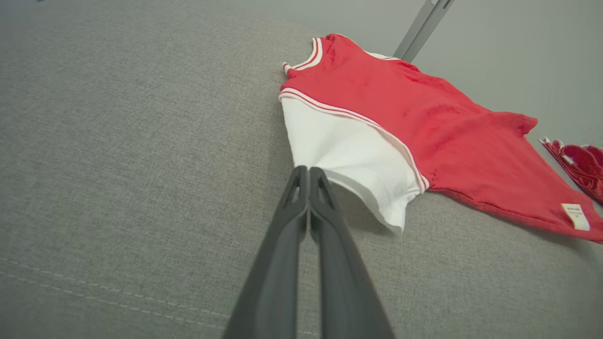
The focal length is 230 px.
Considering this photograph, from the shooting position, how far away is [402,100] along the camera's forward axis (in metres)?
0.274

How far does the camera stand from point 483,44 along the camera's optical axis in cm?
61.8

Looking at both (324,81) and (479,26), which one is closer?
(324,81)

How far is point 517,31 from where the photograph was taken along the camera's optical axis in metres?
0.578

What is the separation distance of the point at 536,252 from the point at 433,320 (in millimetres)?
147

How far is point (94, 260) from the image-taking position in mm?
119

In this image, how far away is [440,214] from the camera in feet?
0.650

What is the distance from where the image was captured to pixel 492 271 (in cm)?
18.3

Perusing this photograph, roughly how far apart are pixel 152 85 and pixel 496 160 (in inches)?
14.49

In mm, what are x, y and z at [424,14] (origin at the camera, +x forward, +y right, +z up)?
(594, 327, 400)

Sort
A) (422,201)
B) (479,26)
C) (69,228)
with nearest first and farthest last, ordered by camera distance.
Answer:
(69,228)
(422,201)
(479,26)

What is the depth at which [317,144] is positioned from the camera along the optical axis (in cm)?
17.6

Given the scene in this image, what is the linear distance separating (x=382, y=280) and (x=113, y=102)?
22.9 cm

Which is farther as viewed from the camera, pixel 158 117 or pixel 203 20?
pixel 203 20

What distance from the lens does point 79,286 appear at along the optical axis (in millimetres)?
115

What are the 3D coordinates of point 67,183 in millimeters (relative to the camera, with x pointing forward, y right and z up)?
(127, -137, -11)

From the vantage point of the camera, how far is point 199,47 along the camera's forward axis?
0.761 feet

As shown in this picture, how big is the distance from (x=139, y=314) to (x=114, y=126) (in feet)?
0.388

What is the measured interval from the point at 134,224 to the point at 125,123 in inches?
2.86

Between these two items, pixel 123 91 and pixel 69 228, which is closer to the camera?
pixel 69 228

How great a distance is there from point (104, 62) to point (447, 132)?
0.341 m

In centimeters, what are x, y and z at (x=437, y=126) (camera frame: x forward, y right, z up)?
(26.8, 16.0, 4.5)

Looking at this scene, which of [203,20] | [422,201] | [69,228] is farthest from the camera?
[203,20]
